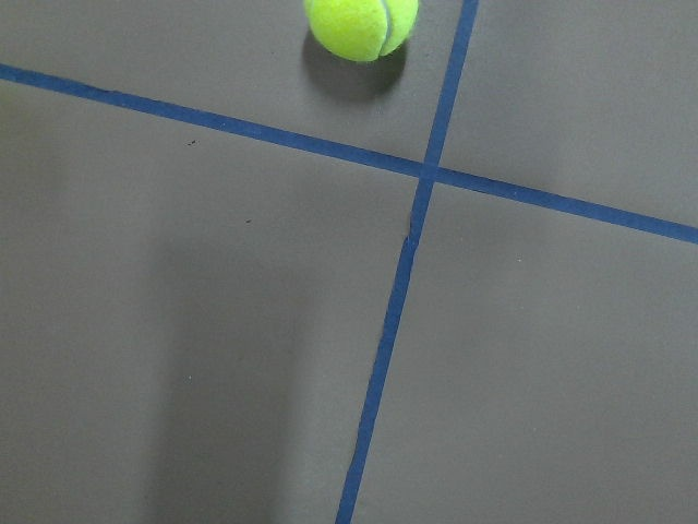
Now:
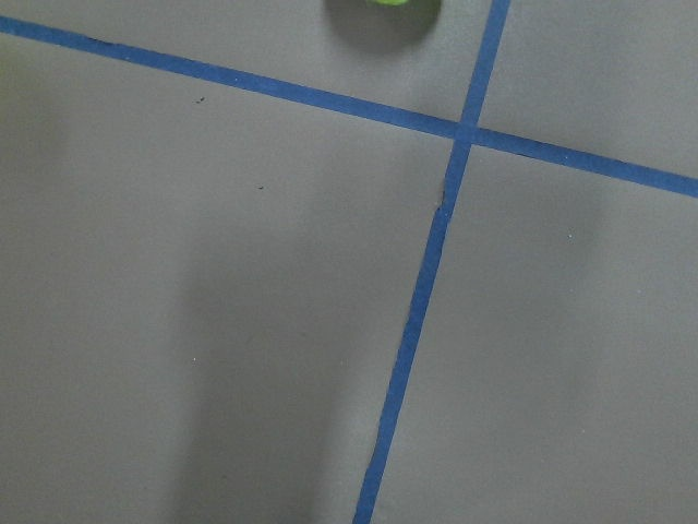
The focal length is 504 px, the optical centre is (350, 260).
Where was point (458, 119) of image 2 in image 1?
[422, 160]
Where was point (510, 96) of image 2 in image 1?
[466, 140]
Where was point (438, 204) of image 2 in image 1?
[406, 234]
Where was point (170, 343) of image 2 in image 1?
[167, 363]
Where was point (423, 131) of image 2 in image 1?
[392, 170]
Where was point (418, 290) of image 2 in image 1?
[390, 310]
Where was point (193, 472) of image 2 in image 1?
[190, 480]
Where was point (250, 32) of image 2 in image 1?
[236, 82]
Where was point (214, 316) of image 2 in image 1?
[207, 337]
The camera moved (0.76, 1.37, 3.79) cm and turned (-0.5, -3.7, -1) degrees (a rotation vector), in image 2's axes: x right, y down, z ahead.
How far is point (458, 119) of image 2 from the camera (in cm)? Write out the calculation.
Same point in image 1: (422, 160)
Lens distortion: small
With the camera's turn undone = (422, 160) rotated by (0.5, 3.7, 1) degrees = (458, 156)
Disparity in y = 156 - 119 = 37 px
Pixels from centre = 156 - 260 = -104 px
Depth = (focal length × move down - pixels from centre × move ahead) / disparity = (504 × 1.37 - (-104) × 3.79) / 37 = (690.48 - (-394.16)) / 37 = 1084.64 / 37 = 29.3 cm
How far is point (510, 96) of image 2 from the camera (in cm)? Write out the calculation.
Same point in image 1: (466, 140)
Lens distortion: small
With the camera's turn undone = (466, 140) rotated by (0.5, 3.7, 1) degrees = (503, 136)
Disparity in y = 136 - 96 = 40 px
Pixels from centre = 136 - 260 = -124 px
Depth = (focal length × move down - pixels from centre × move ahead) / disparity = (504 × 1.37 - (-124) × 3.79) / 40 = (690.48 - (-469.96)) / 40 = 1160.44 / 40 = 29.0 cm
